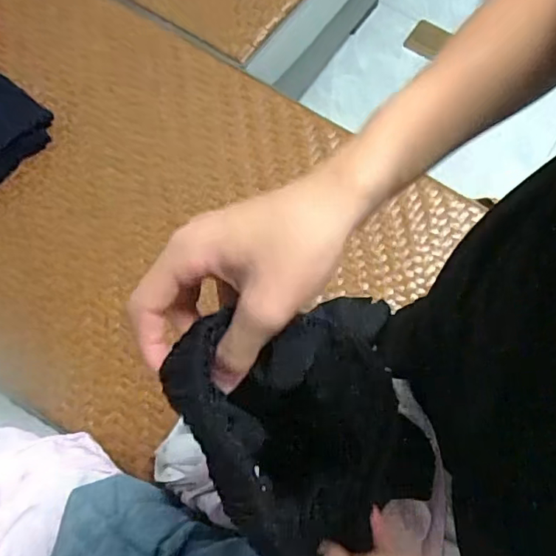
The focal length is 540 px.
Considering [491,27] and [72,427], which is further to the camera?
[72,427]

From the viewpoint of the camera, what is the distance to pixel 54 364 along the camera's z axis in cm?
92.8

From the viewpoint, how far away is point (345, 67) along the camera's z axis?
1.53 metres

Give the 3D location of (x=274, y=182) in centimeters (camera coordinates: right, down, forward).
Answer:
(0.6, -17.6, 100.9)

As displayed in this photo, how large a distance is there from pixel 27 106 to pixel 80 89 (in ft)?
0.31

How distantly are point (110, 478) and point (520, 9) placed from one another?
66.5 centimetres

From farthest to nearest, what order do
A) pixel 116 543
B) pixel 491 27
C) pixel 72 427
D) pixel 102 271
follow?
pixel 102 271 → pixel 72 427 → pixel 116 543 → pixel 491 27

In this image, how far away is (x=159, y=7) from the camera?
3.741 feet

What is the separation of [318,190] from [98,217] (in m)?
0.81

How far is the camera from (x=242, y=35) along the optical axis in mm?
1101

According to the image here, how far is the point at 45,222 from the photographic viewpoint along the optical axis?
1013 millimetres

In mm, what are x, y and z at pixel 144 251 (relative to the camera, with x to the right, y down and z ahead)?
(-216, -46, 989)

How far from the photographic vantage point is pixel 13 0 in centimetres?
117.4

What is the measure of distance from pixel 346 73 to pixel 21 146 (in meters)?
0.87

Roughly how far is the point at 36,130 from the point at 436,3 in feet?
4.03

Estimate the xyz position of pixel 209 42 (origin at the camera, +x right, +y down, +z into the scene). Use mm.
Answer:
(-120, -462, 1102)

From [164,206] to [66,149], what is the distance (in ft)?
0.68

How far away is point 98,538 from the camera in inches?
25.71

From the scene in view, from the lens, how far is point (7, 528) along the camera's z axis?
0.66 metres

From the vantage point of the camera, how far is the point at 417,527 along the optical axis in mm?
603

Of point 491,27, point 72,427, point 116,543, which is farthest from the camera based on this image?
point 72,427

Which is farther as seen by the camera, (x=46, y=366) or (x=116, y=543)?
(x=46, y=366)

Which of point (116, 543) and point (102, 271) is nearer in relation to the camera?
point (116, 543)
